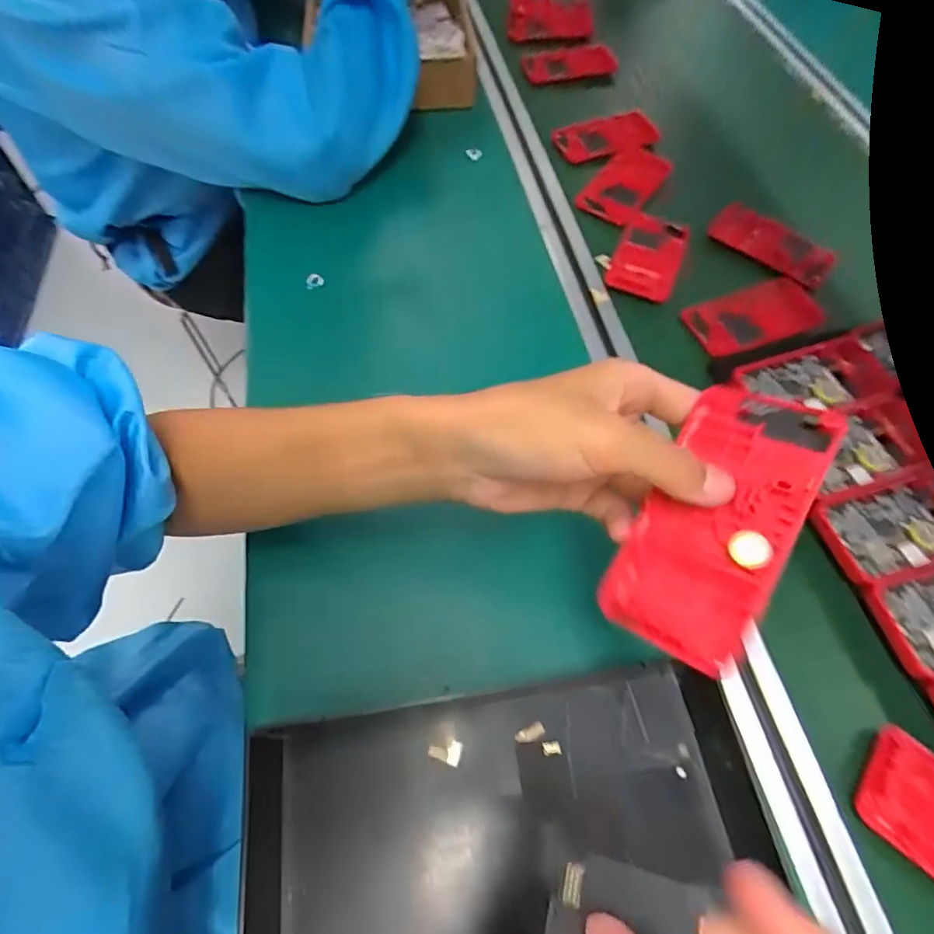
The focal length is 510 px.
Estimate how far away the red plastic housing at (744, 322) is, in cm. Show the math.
Edges: (693, 336), (812, 296)
True size: about 12.0 cm
Size in the image = sqrt((812 - 693)^2 + (336 - 296)^2) = 126 px
Distance from the camera = focal length * true size / size in the image = 510 * 12.0 / 126 = 48.6 cm
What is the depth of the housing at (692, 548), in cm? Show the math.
Edges: (790, 401), (659, 650)
True size: about 12.6 cm
Size in the image = sqrt((790 - 659)^2 + (650 - 401)^2) = 281 px
Distance from the camera = focal length * true size / size in the image = 510 * 12.6 / 281 = 22.9 cm
